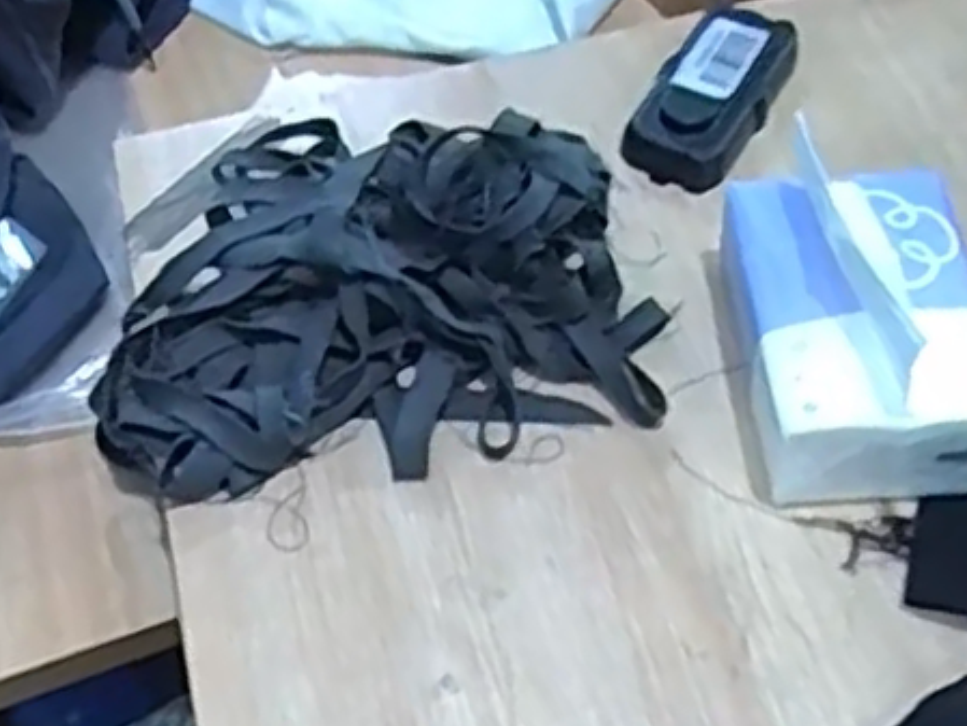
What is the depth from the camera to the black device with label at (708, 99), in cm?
60.1
